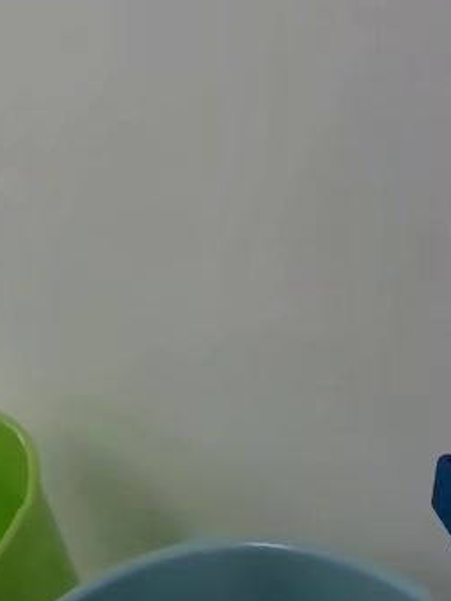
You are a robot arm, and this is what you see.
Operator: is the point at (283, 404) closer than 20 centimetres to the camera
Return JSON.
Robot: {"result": false}
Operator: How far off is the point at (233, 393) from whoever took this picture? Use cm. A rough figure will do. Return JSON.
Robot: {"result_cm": 29}
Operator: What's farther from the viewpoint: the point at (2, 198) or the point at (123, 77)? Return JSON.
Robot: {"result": "point at (2, 198)"}
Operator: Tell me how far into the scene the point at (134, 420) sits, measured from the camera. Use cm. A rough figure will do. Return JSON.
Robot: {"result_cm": 33}
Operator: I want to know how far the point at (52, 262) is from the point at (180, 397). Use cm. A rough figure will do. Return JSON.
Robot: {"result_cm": 8}
